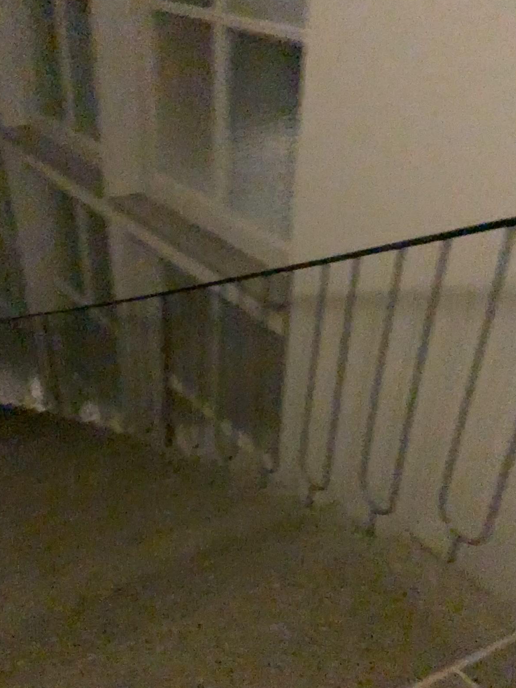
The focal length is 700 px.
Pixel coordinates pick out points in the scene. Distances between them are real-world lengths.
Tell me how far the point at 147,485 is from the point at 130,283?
162cm

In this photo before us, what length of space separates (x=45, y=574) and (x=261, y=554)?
678mm

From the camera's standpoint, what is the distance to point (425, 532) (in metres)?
2.47

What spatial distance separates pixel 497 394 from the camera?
2079 millimetres

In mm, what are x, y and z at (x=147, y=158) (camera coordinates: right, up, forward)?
(-606, 1013, 3826)

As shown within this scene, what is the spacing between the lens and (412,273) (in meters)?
2.21

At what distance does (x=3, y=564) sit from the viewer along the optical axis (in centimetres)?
231

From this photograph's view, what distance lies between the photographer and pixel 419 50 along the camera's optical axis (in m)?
1.93

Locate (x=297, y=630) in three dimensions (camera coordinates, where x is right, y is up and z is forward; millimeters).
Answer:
(91, -650, 1573)

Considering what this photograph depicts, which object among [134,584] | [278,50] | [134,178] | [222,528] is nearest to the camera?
[134,584]

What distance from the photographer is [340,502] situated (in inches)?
99.7

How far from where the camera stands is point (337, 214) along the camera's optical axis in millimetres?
2371

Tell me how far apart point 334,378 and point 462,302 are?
580 mm

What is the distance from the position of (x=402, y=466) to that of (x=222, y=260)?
1.39 metres

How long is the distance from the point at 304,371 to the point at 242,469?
1.52ft

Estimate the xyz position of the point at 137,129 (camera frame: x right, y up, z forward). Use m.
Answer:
(-0.65, 1.16, 3.77)

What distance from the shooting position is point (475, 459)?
7.24ft

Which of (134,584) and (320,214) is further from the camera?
(320,214)

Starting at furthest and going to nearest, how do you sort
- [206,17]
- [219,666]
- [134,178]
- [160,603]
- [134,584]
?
[134,178] → [206,17] → [134,584] → [160,603] → [219,666]

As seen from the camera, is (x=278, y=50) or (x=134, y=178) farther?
(x=134, y=178)

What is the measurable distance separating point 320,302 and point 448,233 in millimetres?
972

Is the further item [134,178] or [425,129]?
[134,178]

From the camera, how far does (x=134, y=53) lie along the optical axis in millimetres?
3595
